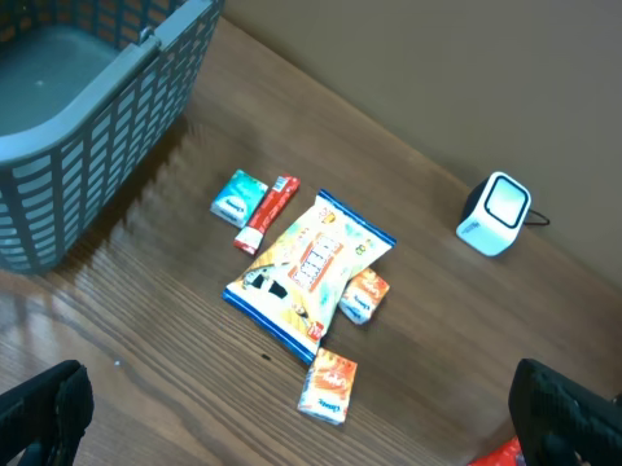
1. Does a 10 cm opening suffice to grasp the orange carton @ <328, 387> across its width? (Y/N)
Y
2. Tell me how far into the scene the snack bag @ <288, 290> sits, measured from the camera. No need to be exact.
54 cm
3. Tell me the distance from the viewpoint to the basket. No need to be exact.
55 cm
